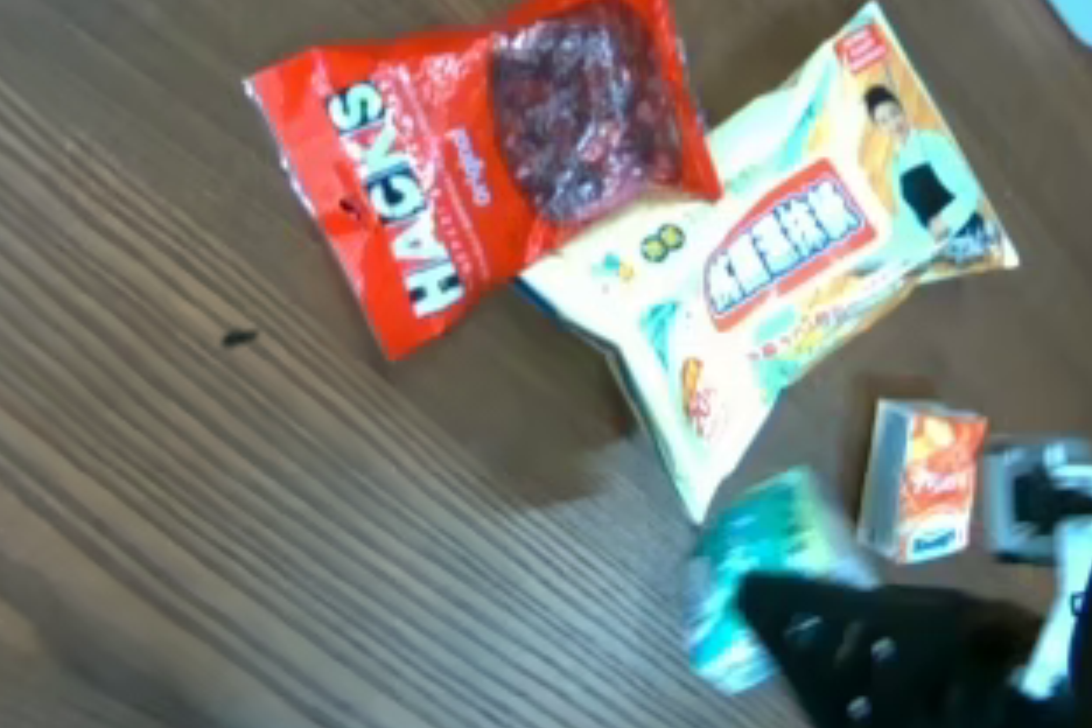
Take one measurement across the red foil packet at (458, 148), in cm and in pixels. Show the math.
Real span ≈ 15.3 cm
Opposite edges: (319, 219), (676, 40)
Span in pixels = √((676 − 319)² + (219 − 40)²) = 399 px
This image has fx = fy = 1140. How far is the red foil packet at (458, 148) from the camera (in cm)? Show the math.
Distance from the camera = focal length × real span / span in pixels = 1140 × 15.3 / 399 = 43.7 cm
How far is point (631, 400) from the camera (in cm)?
48.9
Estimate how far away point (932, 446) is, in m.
0.540
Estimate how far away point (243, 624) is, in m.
0.422
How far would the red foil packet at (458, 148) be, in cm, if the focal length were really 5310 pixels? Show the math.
Distance from the camera = focal length × real span / span in pixels = 5310 × 15.3 / 399 = 203.6 cm
